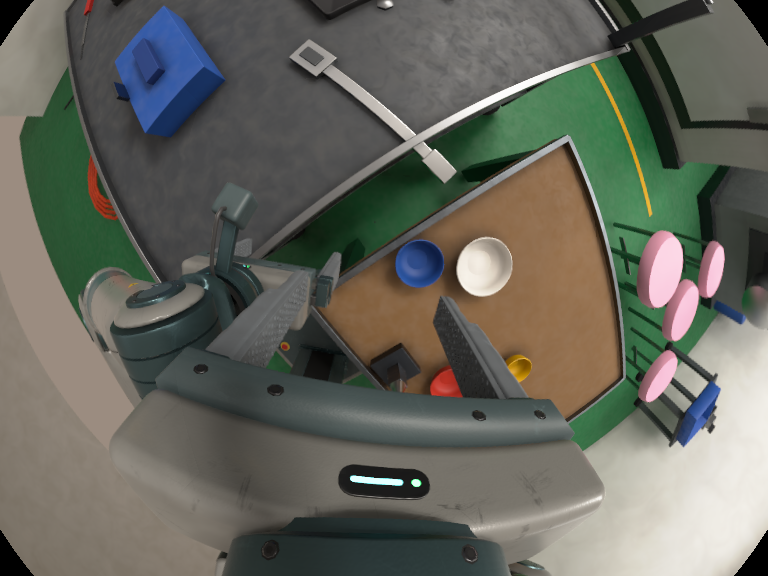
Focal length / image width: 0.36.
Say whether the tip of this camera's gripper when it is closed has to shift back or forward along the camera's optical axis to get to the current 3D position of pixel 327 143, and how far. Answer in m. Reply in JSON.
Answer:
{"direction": "forward", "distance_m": 0.244}

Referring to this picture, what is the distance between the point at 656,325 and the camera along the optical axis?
1.26m

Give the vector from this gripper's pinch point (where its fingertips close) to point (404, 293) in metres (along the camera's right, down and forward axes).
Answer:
(0.059, 0.006, 0.455)

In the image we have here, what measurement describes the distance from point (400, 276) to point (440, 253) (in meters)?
0.10

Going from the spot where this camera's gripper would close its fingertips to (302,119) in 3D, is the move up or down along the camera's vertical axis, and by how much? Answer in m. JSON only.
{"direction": "up", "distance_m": 0.326}

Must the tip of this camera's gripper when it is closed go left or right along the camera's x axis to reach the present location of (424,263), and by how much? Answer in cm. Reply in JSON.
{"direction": "right", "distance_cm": 10.3}

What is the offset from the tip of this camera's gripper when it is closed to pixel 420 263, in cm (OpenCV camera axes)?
(9.4, -6.5, 42.4)

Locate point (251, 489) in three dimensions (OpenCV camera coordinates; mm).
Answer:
(-25, 38, 37)

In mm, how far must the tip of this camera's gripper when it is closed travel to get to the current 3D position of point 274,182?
395

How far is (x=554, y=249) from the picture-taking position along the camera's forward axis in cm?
63.3

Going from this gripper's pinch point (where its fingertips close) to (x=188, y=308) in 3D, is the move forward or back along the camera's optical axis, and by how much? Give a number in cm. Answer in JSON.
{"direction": "back", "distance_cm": 8.8}

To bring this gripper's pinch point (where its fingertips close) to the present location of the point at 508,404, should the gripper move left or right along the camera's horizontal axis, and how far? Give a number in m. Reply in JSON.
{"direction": "right", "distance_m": 0.050}

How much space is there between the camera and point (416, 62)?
1.306 feet

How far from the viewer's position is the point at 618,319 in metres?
0.70

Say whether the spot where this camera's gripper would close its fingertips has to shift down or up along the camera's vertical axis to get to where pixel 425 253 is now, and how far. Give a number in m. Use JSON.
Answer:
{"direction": "up", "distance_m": 0.088}

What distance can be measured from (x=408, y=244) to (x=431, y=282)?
9.9 cm

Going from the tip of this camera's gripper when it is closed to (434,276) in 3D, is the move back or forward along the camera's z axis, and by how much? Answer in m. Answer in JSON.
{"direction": "forward", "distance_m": 0.403}

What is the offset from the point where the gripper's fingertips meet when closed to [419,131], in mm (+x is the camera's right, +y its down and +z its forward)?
(75, -299, 241)

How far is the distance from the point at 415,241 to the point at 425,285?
0.10 meters

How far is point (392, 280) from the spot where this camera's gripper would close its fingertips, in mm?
445
